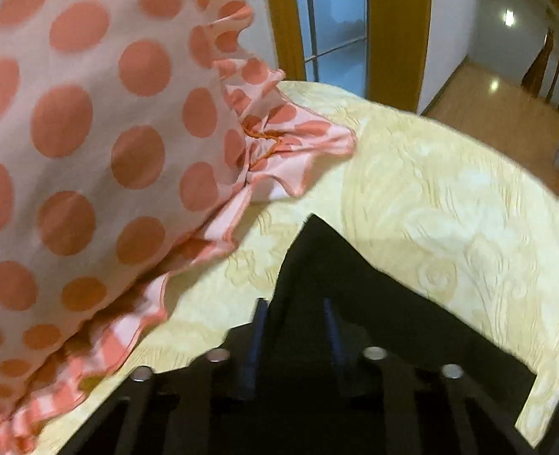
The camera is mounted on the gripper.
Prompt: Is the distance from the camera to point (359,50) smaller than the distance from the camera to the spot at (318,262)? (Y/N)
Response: N.

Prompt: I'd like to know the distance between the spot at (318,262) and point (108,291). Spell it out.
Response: Eleven centimetres.

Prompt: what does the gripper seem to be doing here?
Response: it seems to be handling a piece of dark cloth, maybe to fold or pick it up.

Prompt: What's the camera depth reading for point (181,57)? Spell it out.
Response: Ten centimetres.

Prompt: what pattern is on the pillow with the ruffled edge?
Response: it has round orange-pink polka dots on a pale background.

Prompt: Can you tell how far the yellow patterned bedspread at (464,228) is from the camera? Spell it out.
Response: Twelve centimetres.

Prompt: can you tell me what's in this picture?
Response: a gripper is over a dark piece of cloth on a pale yellow quilted cover, with a ruffled polka dot pillow beside it.

